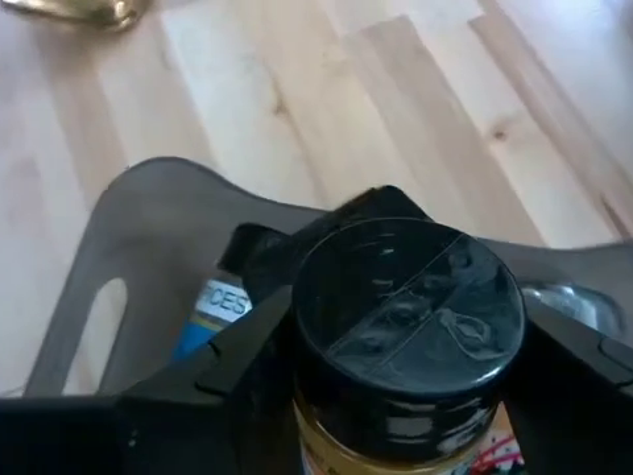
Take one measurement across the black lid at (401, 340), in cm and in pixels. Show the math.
True size ≈ 4.0 cm
Endpoints: (301, 340), (521, 340)
Size in pixels = 521 − 301 = 220 px
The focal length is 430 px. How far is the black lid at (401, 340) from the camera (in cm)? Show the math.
Distance = focal length × true size / size in pixels = 430 × 4.0 / 220 = 7.8 cm
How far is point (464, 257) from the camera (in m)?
0.091
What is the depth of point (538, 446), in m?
0.080
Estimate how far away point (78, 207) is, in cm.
22.1
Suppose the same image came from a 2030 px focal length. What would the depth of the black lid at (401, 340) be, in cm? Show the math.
Distance = focal length × true size / size in pixels = 2030 × 4.0 / 220 = 36.9 cm
